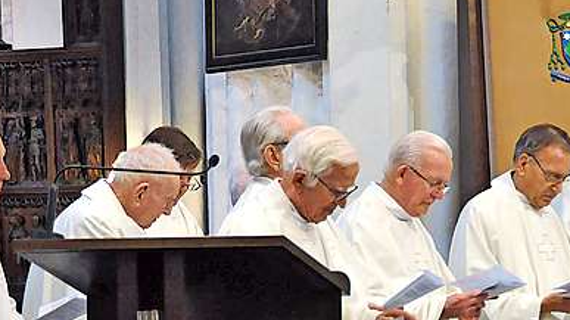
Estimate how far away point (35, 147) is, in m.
11.695
